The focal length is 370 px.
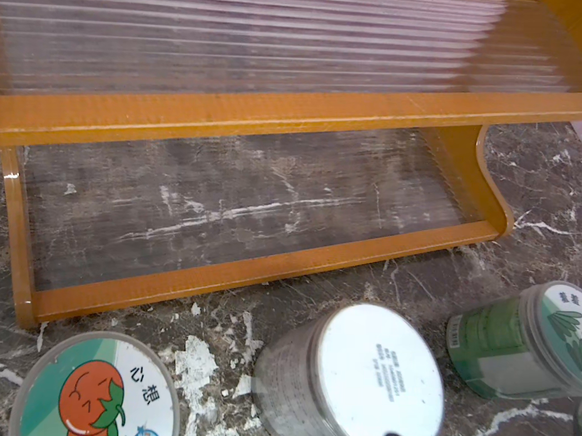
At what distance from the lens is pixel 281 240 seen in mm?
363

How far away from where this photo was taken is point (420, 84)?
0.28 metres

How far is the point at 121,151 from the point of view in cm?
32.2

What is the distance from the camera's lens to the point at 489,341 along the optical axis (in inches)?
14.63

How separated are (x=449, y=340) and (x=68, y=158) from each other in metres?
0.39

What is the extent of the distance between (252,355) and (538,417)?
0.957 ft

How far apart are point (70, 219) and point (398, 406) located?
263mm

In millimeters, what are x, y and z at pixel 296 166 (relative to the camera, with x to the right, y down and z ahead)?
(1, -50, 412)

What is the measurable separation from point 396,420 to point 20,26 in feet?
0.92

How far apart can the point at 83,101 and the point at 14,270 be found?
129 millimetres

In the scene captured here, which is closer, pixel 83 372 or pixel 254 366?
pixel 83 372

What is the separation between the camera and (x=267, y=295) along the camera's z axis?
1.098ft

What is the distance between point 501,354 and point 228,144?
29.5cm

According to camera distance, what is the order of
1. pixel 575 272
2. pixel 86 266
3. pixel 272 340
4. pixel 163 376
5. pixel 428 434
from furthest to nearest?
pixel 575 272, pixel 272 340, pixel 86 266, pixel 428 434, pixel 163 376

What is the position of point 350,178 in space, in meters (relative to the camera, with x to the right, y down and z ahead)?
(0.058, -0.039, 0.440)

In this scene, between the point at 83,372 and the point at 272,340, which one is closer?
the point at 83,372

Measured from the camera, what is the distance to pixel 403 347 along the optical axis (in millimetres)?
253

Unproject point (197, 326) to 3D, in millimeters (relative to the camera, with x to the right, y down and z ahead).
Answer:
(-77, 83, 291)

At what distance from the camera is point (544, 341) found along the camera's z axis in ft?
1.11

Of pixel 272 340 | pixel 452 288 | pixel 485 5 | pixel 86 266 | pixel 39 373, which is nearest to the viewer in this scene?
pixel 39 373

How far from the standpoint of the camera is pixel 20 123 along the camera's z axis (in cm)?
13.4

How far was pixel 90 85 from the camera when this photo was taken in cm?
16.4

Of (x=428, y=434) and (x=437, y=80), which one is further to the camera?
(x=437, y=80)
